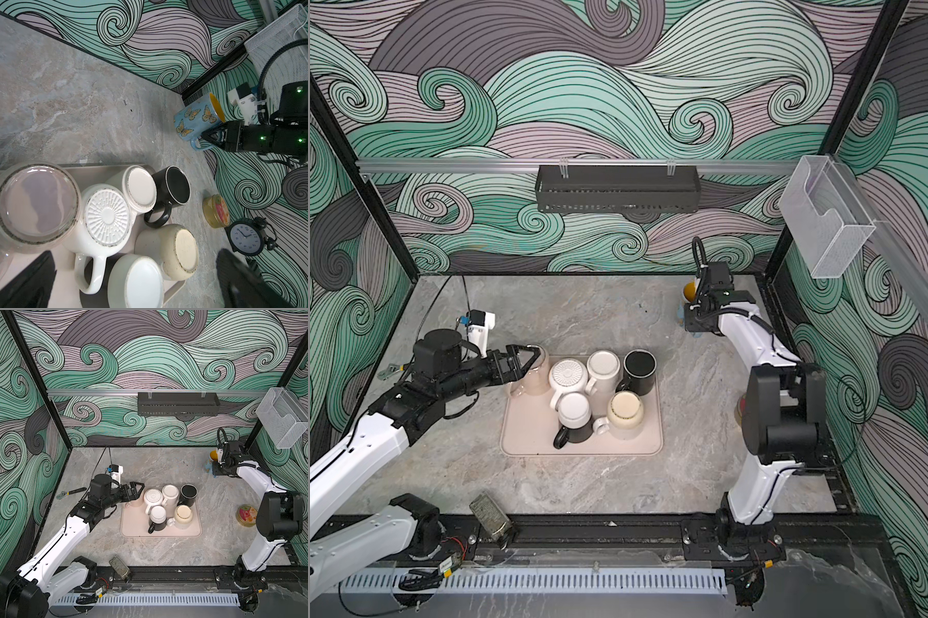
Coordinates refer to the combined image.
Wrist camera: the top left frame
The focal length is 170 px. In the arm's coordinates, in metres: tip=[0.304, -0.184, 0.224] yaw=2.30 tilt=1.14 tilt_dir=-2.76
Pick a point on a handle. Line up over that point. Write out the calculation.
Handle: pixel (194, 145)
Spot straight below the gripper: (37, 269)
Error right in the picture ≈ 0.320 m
Error up in the picture ≈ 0.286 m
Picture right, in the arm's axes = (cos(yaw), sin(yaw)) = (cos(2.30), sin(2.30)) = (-0.666, 0.746)
Picture up, in the arm's axes = (-sin(yaw), cos(yaw)) = (-0.746, -0.666)
Move = error right · picture right + error up · picture up = 0.320 · (-0.666, 0.746) + 0.286 · (-0.746, -0.666) = (-0.426, 0.048) m
Target = tip + move = (0.304, -0.184) + (-0.426, 0.048) = (-0.122, -0.136) m
Length of the move = √((-0.426)² + 0.048²) = 0.429 m
Lined up to begin with (within 0.02 m)? 0.429 ≥ 0.02, so no
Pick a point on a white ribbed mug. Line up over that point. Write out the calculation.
White ribbed mug: pixel (108, 216)
Spot straight below the gripper: (37, 269)
Error right in the picture ≈ 0.056 m
Error up in the picture ≈ 0.058 m
Picture right, in the arm's axes = (cos(yaw), sin(yaw)) = (cos(2.30), sin(2.30)) = (-0.666, 0.746)
Picture up, in the arm's axes = (-sin(yaw), cos(yaw)) = (-0.746, -0.666)
Move = error right · picture right + error up · picture up = 0.056 · (-0.666, 0.746) + 0.058 · (-0.746, -0.666) = (-0.081, 0.003) m
Target = tip + move = (0.304, -0.184) + (-0.081, 0.003) = (0.223, -0.181) m
Length of the move = √((-0.081)² + 0.003²) = 0.081 m
Lined up to begin with (within 0.02 m)? 0.081 ≥ 0.02, so no
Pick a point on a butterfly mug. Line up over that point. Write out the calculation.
Butterfly mug: pixel (199, 120)
Spot straight below the gripper: (37, 269)
Error right in the picture ≈ 0.270 m
Error up in the picture ≈ 0.308 m
Picture right, in the arm's axes = (cos(yaw), sin(yaw)) = (cos(2.30), sin(2.30)) = (-0.666, 0.746)
Picture up, in the arm's axes = (-sin(yaw), cos(yaw)) = (-0.746, -0.666)
Move = error right · picture right + error up · picture up = 0.270 · (-0.666, 0.746) + 0.308 · (-0.746, -0.666) = (-0.410, -0.004) m
Target = tip + move = (0.304, -0.184) + (-0.410, -0.004) = (-0.106, -0.188) m
Length of the move = √((-0.410)² + (-0.004)²) = 0.410 m
Lined up to begin with (within 0.02 m)? 0.410 ≥ 0.02, so no
